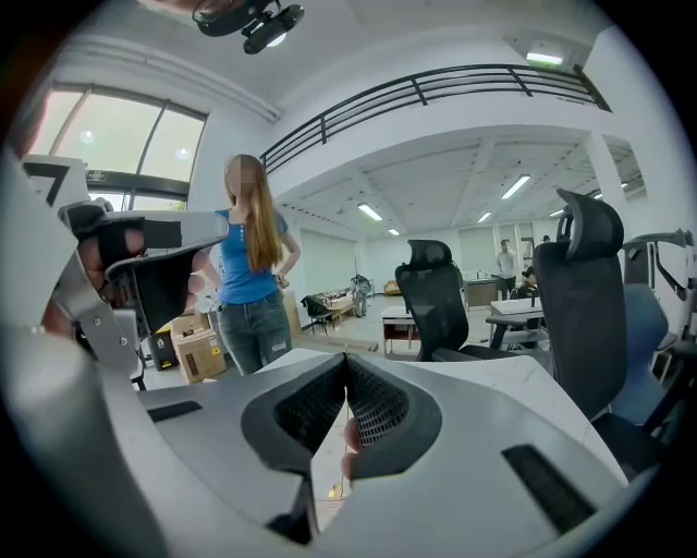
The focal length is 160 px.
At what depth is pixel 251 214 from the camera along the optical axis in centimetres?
65.6

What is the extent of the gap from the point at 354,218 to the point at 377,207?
0.900 m

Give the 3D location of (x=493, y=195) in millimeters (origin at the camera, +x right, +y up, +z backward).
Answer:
(3271, 1822, -2767)

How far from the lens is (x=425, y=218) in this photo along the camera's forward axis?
4486mm

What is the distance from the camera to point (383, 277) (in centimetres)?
602.0

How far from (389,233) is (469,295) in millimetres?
3555

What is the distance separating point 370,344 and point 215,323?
214.5 cm

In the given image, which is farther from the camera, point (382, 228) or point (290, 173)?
point (382, 228)

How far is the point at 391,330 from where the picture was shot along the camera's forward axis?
1.878 metres

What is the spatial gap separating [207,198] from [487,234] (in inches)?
288.91

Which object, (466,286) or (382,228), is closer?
(466,286)

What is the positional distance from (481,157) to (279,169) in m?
3.243

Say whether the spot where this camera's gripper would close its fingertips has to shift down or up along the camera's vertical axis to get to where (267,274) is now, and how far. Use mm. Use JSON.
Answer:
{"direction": "up", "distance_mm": 62}

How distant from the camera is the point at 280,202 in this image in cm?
257.4

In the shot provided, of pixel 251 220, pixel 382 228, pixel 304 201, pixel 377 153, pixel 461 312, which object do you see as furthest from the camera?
pixel 382 228

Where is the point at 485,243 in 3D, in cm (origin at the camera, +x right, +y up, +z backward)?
(460.3, 110.1, -457.0)

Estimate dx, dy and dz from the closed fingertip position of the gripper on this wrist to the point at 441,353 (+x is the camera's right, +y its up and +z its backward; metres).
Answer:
(0.370, -0.253, -0.454)

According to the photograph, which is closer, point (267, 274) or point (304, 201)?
point (267, 274)

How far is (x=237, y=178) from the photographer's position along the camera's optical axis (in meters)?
0.587

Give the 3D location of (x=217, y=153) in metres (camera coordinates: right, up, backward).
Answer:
(-2.252, 2.097, -1.934)

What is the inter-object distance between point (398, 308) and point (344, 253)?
3.878m

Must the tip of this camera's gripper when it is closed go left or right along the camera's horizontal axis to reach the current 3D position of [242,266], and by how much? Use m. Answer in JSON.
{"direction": "left", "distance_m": 0.478}

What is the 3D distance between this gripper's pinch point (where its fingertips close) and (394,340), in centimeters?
254.7

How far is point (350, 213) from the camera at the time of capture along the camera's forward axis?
4023 mm

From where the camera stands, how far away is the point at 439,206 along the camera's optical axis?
364.3 centimetres

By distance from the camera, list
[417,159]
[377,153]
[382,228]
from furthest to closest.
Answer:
[382,228] > [417,159] > [377,153]

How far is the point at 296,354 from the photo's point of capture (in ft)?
1.703
